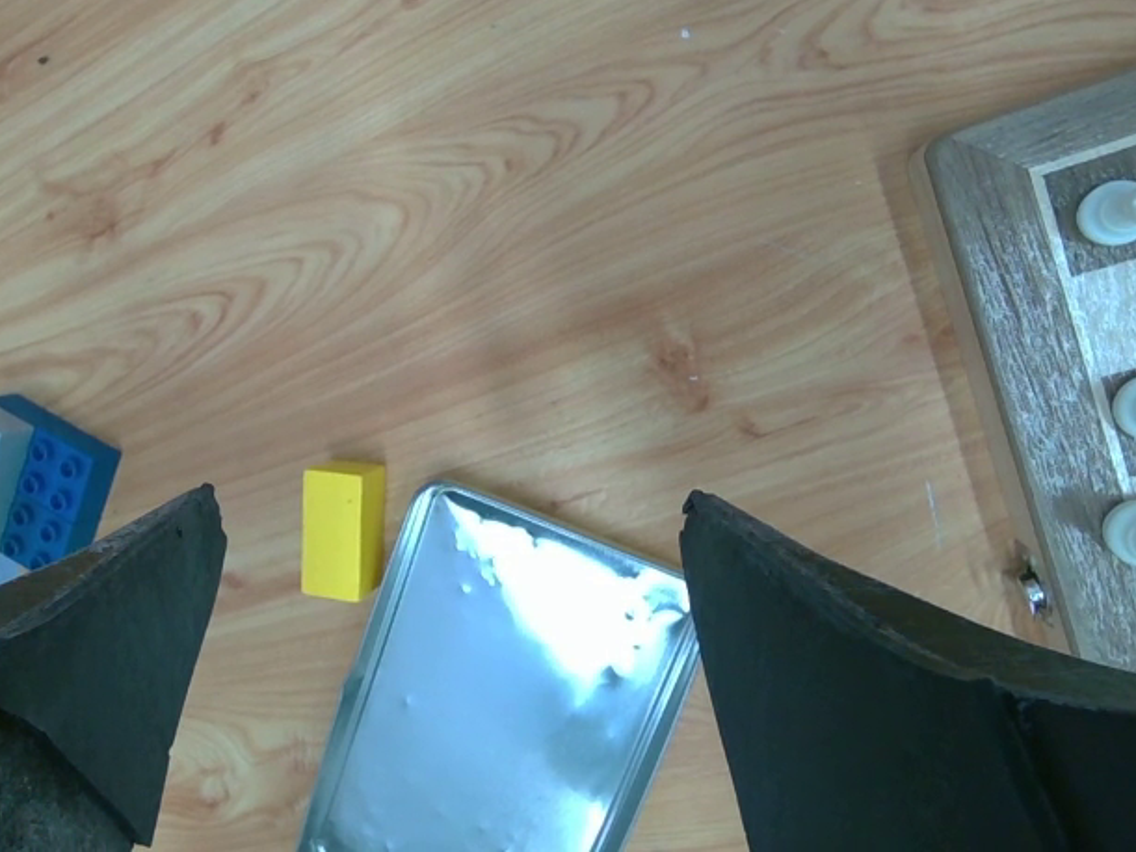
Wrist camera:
Could you tell me the width of the yellow block? (Unit: cm) Format: JSON
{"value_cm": 3.0}
What is the distance between the camera and the board? (Unit: cm) Format: JSON
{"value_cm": 23.2}
Could you tell me how long the yellow block is in the real world? (Unit: cm) Format: JSON
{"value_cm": 5.4}
